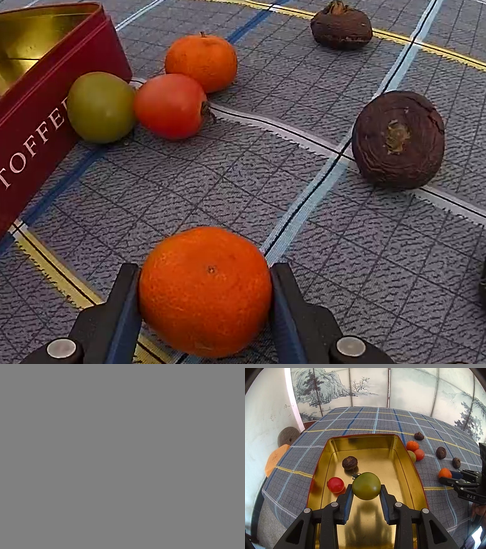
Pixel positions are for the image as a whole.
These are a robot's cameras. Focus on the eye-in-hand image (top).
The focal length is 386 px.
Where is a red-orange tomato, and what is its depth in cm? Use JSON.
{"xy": [173, 105], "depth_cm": 16.7}
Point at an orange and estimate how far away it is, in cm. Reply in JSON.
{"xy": [205, 290], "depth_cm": 10.0}
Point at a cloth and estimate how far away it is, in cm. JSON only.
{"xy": [463, 305], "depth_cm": 10.5}
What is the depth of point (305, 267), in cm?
13.0
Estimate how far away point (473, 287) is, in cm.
10.8
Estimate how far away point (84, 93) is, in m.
0.174
